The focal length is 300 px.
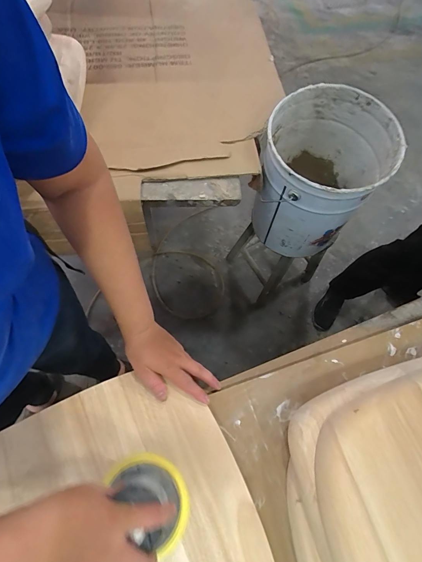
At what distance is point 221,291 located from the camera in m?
1.379

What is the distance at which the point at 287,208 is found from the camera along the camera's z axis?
723 millimetres

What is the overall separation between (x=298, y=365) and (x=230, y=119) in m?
0.579

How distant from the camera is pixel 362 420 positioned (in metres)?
0.398

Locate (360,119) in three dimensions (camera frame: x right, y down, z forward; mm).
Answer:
(371, -399, 742)

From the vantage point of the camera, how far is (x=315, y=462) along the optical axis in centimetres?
39.2

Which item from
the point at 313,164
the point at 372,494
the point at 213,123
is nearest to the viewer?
the point at 372,494

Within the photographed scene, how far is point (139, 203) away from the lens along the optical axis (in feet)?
2.158

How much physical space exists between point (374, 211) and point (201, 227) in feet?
2.890

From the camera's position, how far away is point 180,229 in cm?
145.7

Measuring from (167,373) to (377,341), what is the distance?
0.364 metres

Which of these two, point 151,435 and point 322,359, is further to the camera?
point 322,359

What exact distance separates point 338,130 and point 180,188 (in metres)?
0.478

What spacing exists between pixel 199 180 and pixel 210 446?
1.740 feet

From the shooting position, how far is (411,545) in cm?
33.9

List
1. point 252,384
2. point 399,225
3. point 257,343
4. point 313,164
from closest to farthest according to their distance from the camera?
point 252,384 < point 313,164 < point 257,343 < point 399,225

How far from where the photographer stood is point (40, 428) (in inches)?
16.88

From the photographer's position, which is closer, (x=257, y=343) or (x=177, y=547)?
(x=177, y=547)

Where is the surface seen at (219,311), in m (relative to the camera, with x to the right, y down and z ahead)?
(0.039, 0.136, 1.360)

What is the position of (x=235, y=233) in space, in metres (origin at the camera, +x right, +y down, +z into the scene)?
(0.122, -0.237, 1.501)

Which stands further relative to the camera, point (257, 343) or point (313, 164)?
point (257, 343)

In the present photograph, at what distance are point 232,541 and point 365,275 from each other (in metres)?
0.959

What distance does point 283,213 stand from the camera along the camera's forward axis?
2.456 ft
